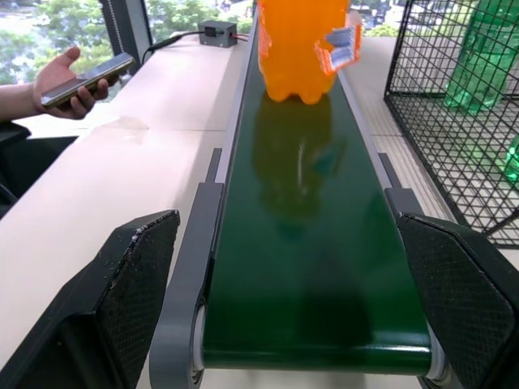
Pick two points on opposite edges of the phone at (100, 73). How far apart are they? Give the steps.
Real size ~ 16.7 cm
Endpoints: (41, 105), (133, 57)
Size in pixels = sqrt((133 - 41)**2 + (105 - 57)**2) = 104 px
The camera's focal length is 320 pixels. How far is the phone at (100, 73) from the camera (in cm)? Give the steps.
Distance from the camera = focal length * real size / size in pixels = 320 * 16.7 / 104 = 51.4 cm
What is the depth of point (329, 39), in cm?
22.3
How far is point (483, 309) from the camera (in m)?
0.062
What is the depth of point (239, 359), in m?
0.109
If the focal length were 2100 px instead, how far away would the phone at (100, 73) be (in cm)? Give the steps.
Distance from the camera = focal length * real size / size in pixels = 2100 * 16.7 / 104 = 337.2 cm
